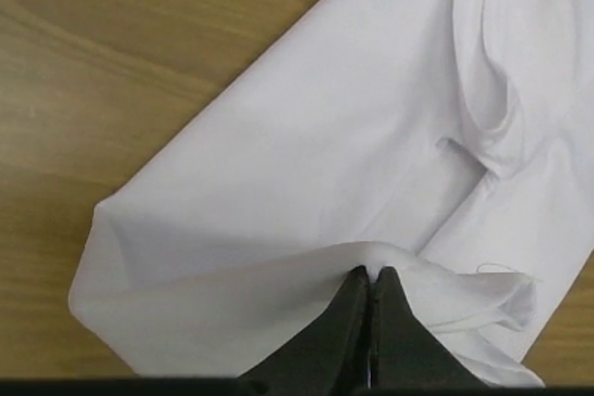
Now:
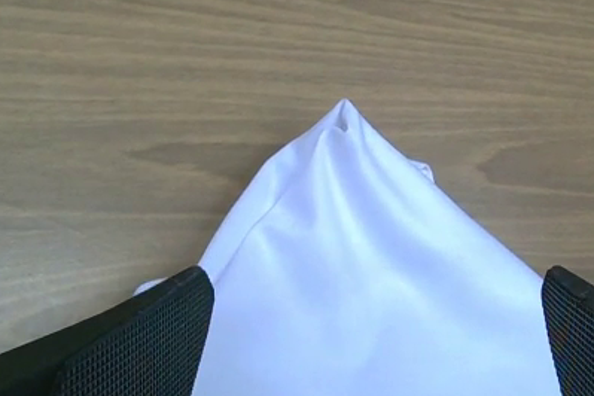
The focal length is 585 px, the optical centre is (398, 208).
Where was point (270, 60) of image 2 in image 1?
out of view
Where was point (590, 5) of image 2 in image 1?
out of view
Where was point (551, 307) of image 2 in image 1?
on the gripper
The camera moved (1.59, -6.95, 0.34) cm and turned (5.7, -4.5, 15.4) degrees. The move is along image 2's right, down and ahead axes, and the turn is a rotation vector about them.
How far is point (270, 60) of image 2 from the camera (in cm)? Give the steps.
Match in image 1: out of view, so can't triangulate
Depth ≈ 30.6 cm
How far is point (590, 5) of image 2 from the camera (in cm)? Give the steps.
Match in image 1: out of view, so can't triangulate
Depth ≈ 40.8 cm
